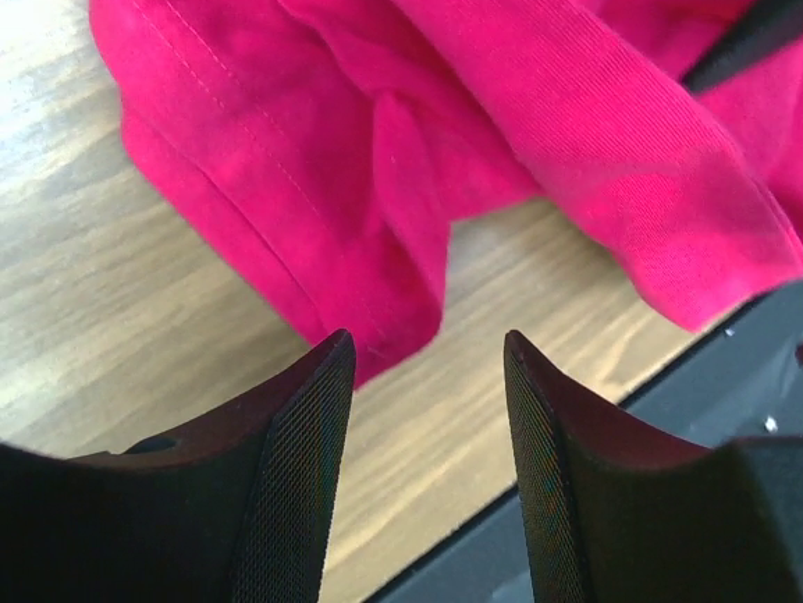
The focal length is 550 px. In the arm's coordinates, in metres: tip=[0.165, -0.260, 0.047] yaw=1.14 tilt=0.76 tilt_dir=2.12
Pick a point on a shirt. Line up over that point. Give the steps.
Shirt: pixel (529, 102)
Where the gripper would land: (410, 332)
Offset right in the image ≈ 0.011 m
Offset up in the image ≈ 0.062 m
Image right, in the arm's axes = (cos(yaw), sin(yaw)) = (cos(1.14), sin(1.14)) = (0.418, 0.909)
Image up, in the arm's axes = (-sin(yaw), cos(yaw)) = (-0.909, 0.418)
Move = offset right × image right + offset up × image up = 0.011 × (0.418, 0.909) + 0.062 × (-0.909, 0.418) = (-0.052, 0.036) m
New position = tip + move = (0.165, -0.260) + (-0.052, 0.036) = (0.113, -0.224) m
Length of the move = √((-0.052)² + 0.036²) = 0.063 m
Already lined up (within 0.02 m)? 0.063 ≥ 0.02, so no
